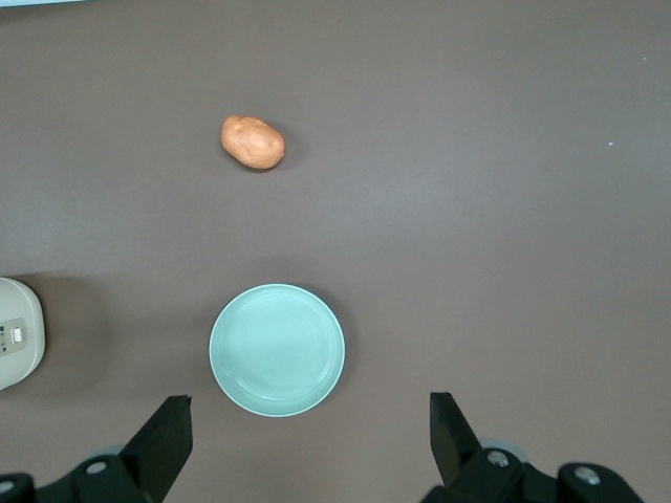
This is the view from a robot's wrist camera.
Query: Looking at the orange-brown potato, how wide is it, in metres? Reply in plain English.
Result: Probably around 0.091 metres.
Query: depth from camera for the cooker
(in metres) Reply in plain English.
Result: Depth: 0.537 metres.
Query: would the mint-green plate be more than 0.09 metres across
Return a boolean.
Result: true
Query: For this image, determine the depth of the orange-brown potato. (in metres) Reply in plain English.
Result: I'd estimate 0.552 metres.
